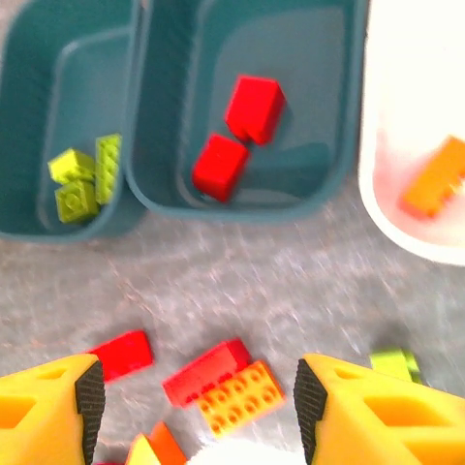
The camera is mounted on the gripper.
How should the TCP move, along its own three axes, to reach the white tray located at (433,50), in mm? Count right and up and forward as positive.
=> 168, 70, 228
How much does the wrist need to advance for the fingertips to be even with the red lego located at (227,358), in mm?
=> 134
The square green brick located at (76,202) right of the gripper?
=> no
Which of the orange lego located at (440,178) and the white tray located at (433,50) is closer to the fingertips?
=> orange lego
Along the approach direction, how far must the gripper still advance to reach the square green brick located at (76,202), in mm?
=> 269
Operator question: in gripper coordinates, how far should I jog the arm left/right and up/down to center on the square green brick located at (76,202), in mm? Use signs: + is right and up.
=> -117, -64
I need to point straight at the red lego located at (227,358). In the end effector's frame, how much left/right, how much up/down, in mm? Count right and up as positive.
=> 21, -129
